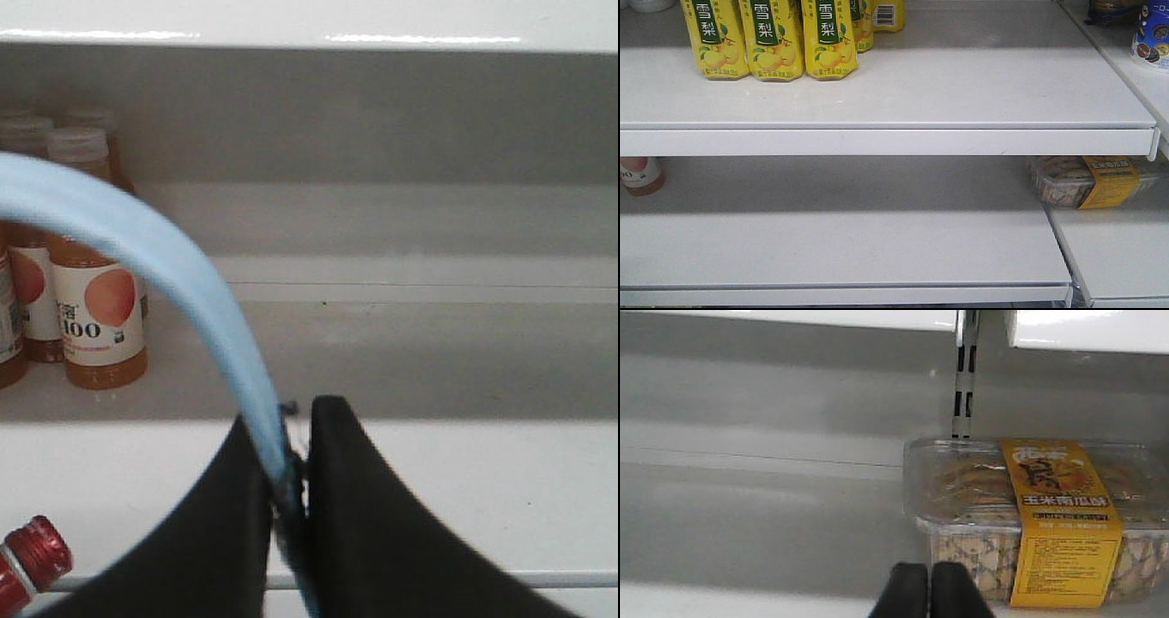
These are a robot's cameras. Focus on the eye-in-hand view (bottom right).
Query: Tell me the distance between the camera and the yellow label at (1060, 522). In inches, please.
Result: Its depth is about 17.9 in.
Query: Judging by the image, how wide do you think the yellow label at (1060, 522) is in inches?
Result: I'd put it at 2.9 in.
